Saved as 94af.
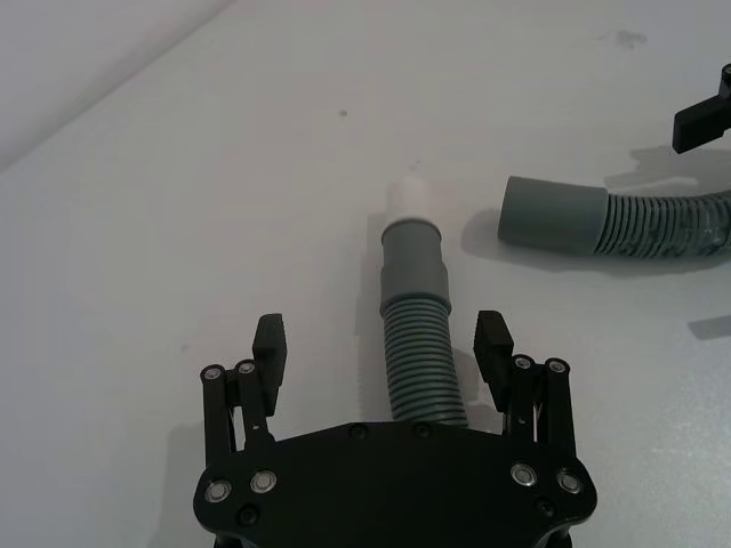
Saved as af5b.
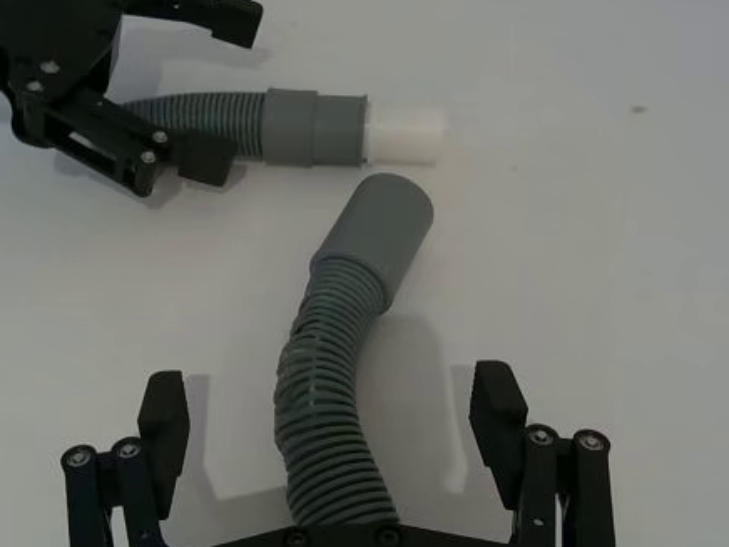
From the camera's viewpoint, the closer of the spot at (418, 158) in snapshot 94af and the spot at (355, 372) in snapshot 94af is the spot at (355, 372) in snapshot 94af.
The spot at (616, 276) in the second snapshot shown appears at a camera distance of 0.232 metres.
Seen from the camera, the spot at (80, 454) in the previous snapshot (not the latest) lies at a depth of 0.175 metres.
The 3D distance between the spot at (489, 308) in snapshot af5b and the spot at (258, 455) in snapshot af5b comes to 0.092 metres.
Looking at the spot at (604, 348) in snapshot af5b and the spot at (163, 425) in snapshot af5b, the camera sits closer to the spot at (163, 425) in snapshot af5b.
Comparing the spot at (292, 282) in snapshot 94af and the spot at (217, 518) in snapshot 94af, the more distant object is the spot at (292, 282) in snapshot 94af.
